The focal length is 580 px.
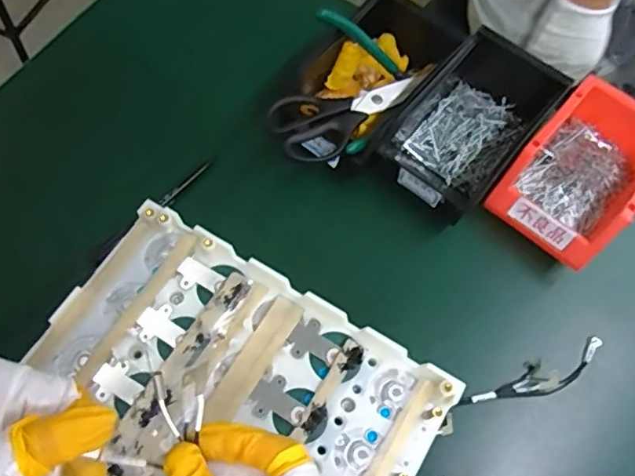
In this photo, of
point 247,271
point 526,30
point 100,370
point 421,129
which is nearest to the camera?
point 100,370

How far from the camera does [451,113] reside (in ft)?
2.048

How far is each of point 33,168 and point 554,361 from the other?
0.558 metres

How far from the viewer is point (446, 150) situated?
0.608m

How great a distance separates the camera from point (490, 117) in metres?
0.623

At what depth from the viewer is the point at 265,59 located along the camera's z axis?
66.8 cm

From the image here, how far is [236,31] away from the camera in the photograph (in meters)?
0.667

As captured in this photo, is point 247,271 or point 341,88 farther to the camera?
point 341,88

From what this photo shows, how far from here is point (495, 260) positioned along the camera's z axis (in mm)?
569

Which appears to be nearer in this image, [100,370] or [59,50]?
[100,370]

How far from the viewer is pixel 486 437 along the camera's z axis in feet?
1.640

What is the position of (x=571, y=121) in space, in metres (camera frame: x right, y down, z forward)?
(0.252, -0.116, 0.600)

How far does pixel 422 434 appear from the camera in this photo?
0.342m

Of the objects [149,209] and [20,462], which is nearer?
[20,462]

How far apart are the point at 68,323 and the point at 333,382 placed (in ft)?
0.551

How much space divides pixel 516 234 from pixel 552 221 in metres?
0.045

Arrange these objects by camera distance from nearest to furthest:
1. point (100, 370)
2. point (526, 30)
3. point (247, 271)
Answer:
point (100, 370)
point (247, 271)
point (526, 30)

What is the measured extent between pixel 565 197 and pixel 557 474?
25.6 centimetres

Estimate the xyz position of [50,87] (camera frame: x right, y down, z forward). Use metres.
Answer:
(-0.286, -0.161, 0.613)

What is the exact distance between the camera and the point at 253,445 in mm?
258

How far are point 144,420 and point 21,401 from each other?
97 millimetres

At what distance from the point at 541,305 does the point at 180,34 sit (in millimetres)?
478

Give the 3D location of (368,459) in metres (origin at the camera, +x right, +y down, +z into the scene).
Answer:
(0.030, 0.130, 0.330)
